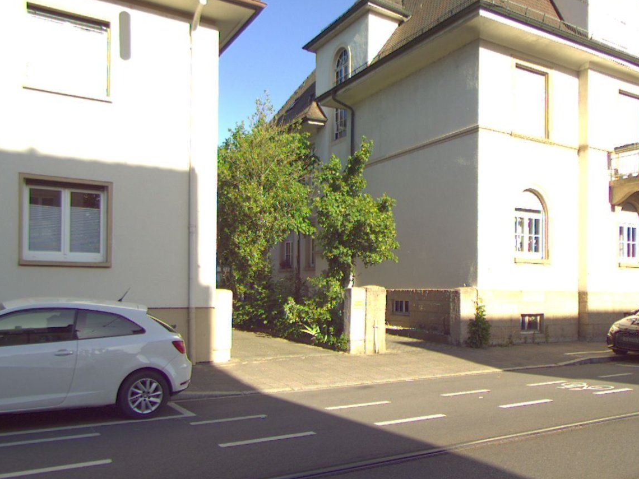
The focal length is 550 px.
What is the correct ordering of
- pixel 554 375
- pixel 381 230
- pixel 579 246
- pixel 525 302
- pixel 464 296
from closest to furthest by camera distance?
pixel 554 375, pixel 381 230, pixel 464 296, pixel 525 302, pixel 579 246

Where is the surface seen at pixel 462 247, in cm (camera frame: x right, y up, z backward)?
(396, -22, -1524)

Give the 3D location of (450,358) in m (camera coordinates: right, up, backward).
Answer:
(2.95, -2.58, -12.22)

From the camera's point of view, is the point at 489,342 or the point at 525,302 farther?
the point at 525,302

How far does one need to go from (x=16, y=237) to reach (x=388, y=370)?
23.2ft

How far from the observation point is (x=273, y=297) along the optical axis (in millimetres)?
16204

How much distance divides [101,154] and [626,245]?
16.4 meters

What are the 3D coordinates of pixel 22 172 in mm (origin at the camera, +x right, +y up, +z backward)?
(-5057, 1089, -9579)

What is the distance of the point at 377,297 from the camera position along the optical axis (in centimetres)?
1301

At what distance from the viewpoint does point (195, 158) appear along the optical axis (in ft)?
36.4

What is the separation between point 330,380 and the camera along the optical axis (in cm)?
966

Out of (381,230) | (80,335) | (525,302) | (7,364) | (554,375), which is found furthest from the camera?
(525,302)

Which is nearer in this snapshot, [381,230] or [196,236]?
[196,236]

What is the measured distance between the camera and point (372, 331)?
12.9 meters

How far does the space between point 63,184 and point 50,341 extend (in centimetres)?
455

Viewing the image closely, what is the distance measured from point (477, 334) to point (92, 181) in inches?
391

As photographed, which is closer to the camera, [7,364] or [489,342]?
[7,364]

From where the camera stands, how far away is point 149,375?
6666mm

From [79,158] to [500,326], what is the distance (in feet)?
37.0

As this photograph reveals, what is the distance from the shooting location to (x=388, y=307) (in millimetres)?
18091

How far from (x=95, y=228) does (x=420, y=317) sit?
986 cm

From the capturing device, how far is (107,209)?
10.2 metres

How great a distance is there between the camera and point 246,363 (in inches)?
424
